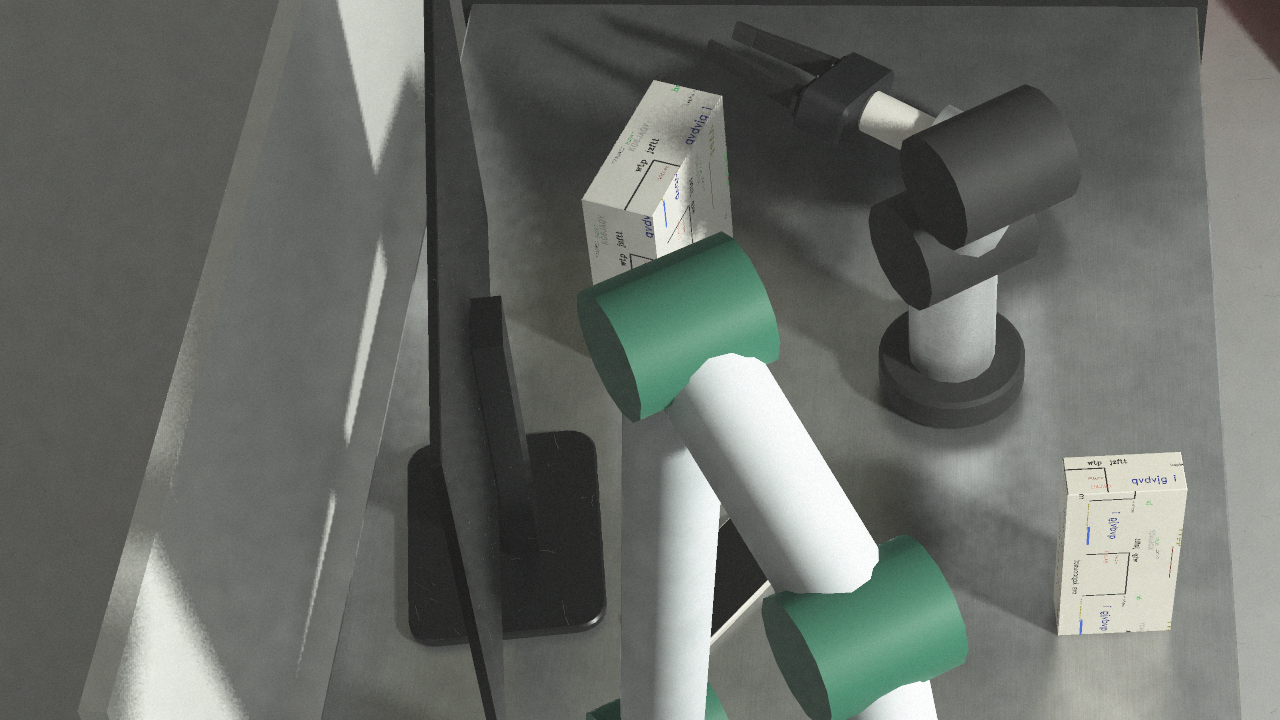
Compute the depth of the box @ (1118, 542) in camera coordinates.
A. 4.22 meters
B. 2.08 meters
C. 1.03 meters
B
Compute the depth of the monitor @ (487, 434) in camera coordinates.
A. 2.16 meters
B. 1.25 meters
C. 0.72 meters
D. 0.42 meters
A
Does the spot at (474, 89) lie farther from the camera than the spot at (1103, 513)?
A. No
B. Yes
B
